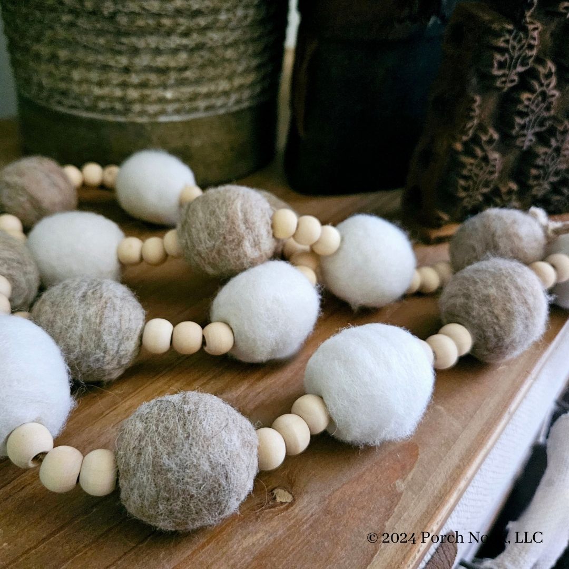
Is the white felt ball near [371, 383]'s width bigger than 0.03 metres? Yes
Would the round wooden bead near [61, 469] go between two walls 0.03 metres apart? Yes
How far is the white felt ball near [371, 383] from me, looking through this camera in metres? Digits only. 0.284
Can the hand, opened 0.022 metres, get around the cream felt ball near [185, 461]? No
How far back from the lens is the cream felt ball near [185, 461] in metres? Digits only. 0.252
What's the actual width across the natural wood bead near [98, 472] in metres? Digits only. 0.016
